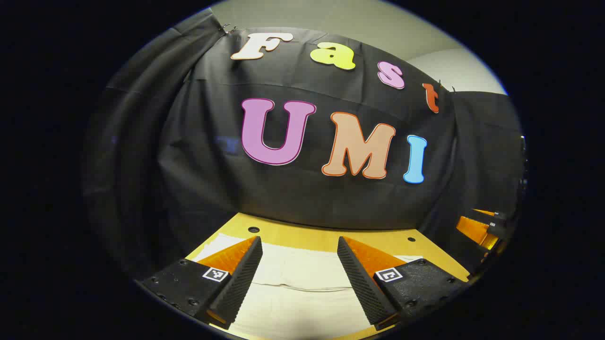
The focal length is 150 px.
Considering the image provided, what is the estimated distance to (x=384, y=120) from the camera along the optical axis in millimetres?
654

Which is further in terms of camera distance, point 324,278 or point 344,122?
point 344,122

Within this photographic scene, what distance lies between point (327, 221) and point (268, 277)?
19.01 inches

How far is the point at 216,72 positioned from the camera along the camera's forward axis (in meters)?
0.569

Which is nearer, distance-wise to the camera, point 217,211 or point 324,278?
point 324,278

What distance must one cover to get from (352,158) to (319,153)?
158mm

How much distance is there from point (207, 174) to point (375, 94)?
1006mm

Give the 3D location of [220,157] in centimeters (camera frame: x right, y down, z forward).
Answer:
(-41.0, -8.7, 67.8)

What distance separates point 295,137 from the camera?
663 millimetres

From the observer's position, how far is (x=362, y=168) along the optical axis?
70.0 cm

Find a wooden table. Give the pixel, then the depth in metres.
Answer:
(326, 239), 0.627 metres

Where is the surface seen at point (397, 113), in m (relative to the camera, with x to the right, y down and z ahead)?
(0.523, -0.372, 0.648)

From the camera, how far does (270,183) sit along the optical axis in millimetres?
722

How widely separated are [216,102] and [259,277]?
0.862 m

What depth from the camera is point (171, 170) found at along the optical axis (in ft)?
1.856

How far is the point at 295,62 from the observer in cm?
58.3

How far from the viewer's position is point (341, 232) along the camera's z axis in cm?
70.2
